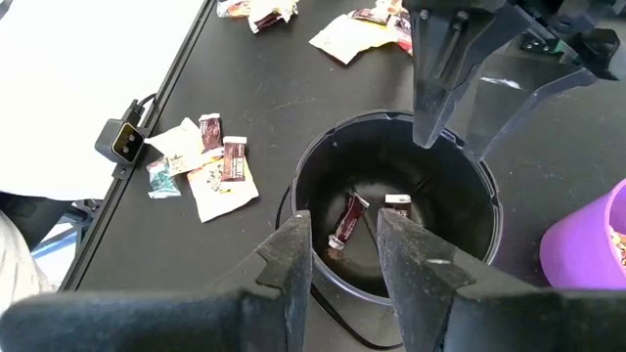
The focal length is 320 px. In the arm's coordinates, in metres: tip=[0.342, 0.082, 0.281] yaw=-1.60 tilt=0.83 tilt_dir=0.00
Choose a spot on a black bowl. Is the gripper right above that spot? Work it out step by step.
Black bowl: pixel (364, 157)
Where the gripper would land: (331, 286)
Error right in the picture ~ 0.043 m
Error up in the picture ~ 0.152 m
Picture right, in the arm's axes = (cos(yaw), sin(yaw)) = (cos(-1.60), sin(-1.60)) = (-0.029, -1.000)
Picture up, in the arm's axes = (-sin(yaw), cos(yaw)) = (1.000, -0.029)
Move = error right * picture right + error up * picture up = 0.043 * (-0.029, -1.000) + 0.152 * (1.000, -0.029) = (0.151, -0.047) m
Target = tip + move = (0.342, 0.082) + (0.151, -0.047) = (0.493, 0.035) m
Distance to move = sqrt(0.151**2 + (-0.047)**2) = 0.158 m
Lined up (within 0.02 m)? 0.158 >= 0.02, so no
